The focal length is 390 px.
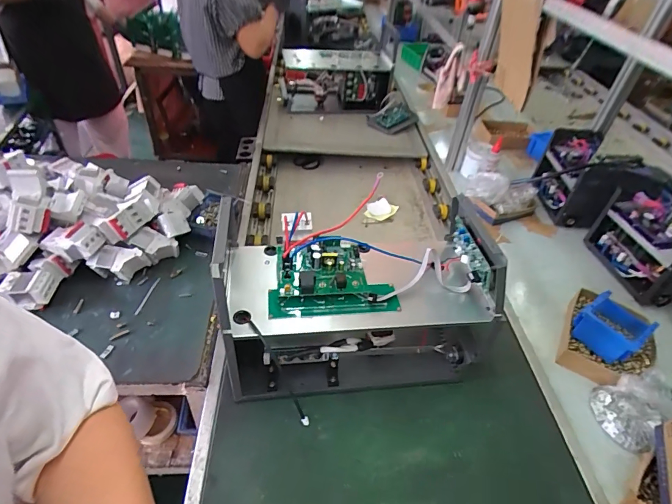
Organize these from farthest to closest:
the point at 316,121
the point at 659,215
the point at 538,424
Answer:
the point at 316,121, the point at 659,215, the point at 538,424

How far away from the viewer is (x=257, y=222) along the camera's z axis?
1123 mm

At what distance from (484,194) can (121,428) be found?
104.1cm

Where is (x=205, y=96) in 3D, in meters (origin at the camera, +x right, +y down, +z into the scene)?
(-0.522, -0.623, 1.561)

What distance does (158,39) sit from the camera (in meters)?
1.891

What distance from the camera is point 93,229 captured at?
826 millimetres

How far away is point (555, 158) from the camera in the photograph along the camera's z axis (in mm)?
1214

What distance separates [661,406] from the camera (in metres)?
0.710

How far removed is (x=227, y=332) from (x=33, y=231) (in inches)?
22.06

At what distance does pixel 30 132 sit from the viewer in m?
1.750

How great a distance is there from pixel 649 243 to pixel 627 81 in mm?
564

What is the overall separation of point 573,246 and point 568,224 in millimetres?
78

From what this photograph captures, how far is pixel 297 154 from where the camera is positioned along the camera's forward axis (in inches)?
55.01

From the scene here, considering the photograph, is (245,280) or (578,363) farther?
(578,363)

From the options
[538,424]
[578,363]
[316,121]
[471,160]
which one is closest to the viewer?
[538,424]

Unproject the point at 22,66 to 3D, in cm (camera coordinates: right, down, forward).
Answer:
(-132.8, -78.7, 165.4)

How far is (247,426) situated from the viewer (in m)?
0.664

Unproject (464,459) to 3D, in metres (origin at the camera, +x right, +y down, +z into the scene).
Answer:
(0.208, 0.337, 0.634)

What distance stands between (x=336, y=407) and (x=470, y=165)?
91.4 centimetres

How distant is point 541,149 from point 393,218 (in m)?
0.630

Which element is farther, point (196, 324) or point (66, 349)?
point (196, 324)

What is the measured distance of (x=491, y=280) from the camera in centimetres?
62.1
